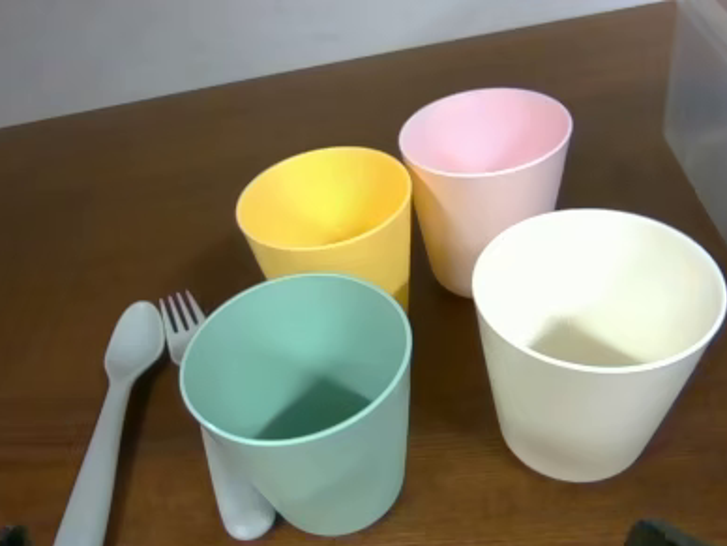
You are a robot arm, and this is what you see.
Which way, right or left in the image, would the pink cup at x=482, y=139 be shoved if the yellow cup at x=325, y=203 were pushed straight into it?
Answer:
right
In a mirror-image copy of this photo, is the yellow cup at x=325, y=203 to the right or left of the pink cup at x=482, y=139?
Answer:
right
Viewed upside down, would the pink cup at x=482, y=139 look lower in the photo than the green cup at x=295, y=364?
Answer:
yes
